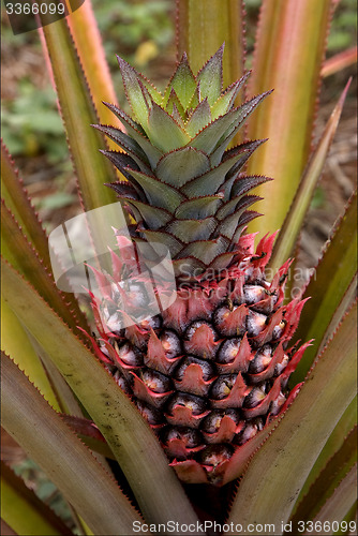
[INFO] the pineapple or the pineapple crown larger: The pineapple.
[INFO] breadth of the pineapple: 10 cm.
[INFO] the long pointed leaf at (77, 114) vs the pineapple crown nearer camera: The pineapple crown.
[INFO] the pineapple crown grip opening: 8 cm.
